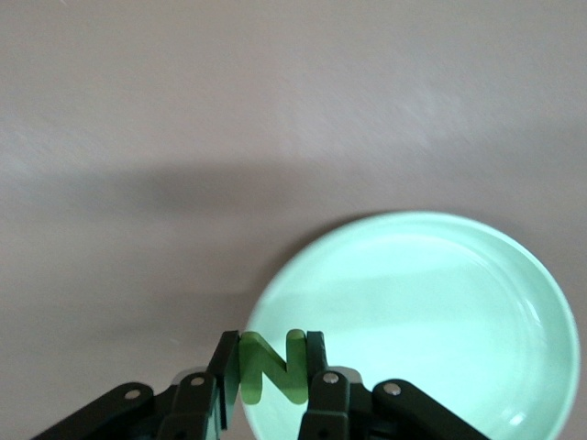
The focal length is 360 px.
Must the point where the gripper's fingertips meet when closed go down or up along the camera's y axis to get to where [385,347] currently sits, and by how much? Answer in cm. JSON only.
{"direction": "down", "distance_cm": 2.2}

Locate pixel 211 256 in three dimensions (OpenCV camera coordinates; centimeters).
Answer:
(-5.3, 2.2, 22.2)

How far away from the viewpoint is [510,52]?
7.93 inches

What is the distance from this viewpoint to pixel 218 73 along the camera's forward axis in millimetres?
204

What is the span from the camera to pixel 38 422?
24.3 centimetres

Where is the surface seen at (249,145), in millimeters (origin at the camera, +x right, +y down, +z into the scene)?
(-27, -45, 211)

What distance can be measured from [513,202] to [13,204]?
30.8 centimetres

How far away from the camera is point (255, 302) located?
0.746 ft

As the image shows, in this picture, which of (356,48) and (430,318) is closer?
(356,48)

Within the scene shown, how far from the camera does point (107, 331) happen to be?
0.231 m

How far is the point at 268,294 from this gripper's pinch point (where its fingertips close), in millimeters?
43

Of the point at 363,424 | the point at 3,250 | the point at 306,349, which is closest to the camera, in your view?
the point at 363,424

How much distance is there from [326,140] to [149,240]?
0.411ft

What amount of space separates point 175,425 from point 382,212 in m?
0.164

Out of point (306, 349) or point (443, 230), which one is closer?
point (306, 349)

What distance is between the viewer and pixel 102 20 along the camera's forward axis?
199 millimetres

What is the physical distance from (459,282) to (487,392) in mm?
80

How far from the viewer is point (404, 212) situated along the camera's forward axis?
217 millimetres

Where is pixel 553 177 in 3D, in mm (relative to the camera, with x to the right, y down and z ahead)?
(157, -27, 214)

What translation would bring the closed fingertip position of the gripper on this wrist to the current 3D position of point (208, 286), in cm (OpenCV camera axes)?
(-4.5, -1.8, 6.2)

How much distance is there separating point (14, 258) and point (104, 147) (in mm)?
94

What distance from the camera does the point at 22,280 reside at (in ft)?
0.738

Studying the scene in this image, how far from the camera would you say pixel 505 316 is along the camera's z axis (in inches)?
8.69

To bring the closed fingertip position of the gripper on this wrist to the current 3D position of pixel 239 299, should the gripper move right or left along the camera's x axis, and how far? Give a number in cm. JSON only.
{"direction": "left", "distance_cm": 2.5}

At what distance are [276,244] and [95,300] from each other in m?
0.123

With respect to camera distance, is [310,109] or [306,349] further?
[310,109]

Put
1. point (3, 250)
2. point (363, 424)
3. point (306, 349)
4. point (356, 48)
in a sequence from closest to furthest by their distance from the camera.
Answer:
point (363, 424)
point (306, 349)
point (356, 48)
point (3, 250)
